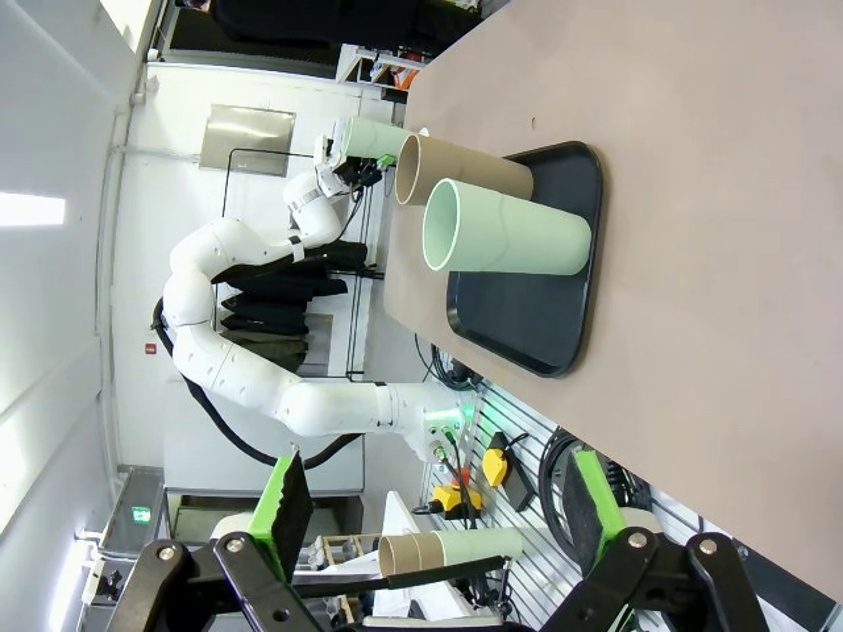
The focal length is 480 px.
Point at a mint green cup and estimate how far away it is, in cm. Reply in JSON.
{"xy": [478, 229], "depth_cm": 41.0}
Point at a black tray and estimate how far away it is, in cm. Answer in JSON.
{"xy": [522, 316], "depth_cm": 59.4}
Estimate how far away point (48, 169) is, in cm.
212.7
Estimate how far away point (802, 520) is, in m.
0.23
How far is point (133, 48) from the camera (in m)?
3.07
